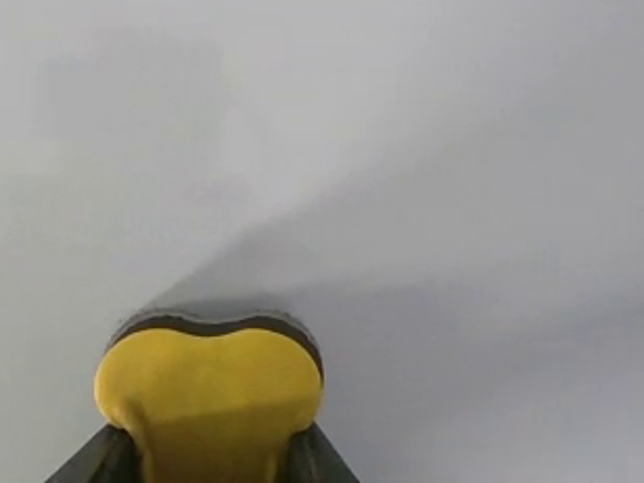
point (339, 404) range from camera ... 15.9 centimeters
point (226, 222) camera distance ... 15.1 centimeters
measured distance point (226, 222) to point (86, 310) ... 3.0 centimeters
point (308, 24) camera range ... 14.9 centimeters
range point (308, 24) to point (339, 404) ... 7.0 centimeters
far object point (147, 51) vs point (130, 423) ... point (147, 51)
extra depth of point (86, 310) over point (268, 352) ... 2.1 centimeters
